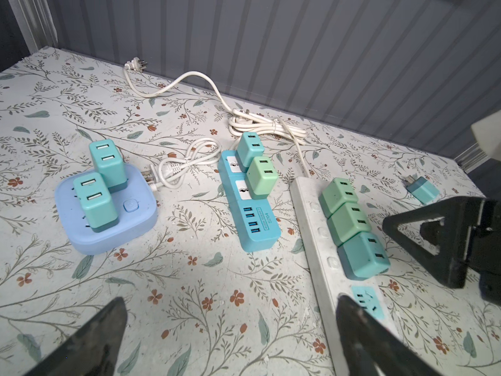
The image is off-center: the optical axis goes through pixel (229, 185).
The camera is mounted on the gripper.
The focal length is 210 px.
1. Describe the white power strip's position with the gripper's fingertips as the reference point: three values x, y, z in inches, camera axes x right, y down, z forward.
(4.9, 2.3, 6.6)
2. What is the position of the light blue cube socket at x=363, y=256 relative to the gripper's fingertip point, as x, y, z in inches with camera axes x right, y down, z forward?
(6.1, 0.9, 5.9)
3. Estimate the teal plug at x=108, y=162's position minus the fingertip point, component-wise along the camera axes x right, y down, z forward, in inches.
(-5.2, -3.0, 5.3)
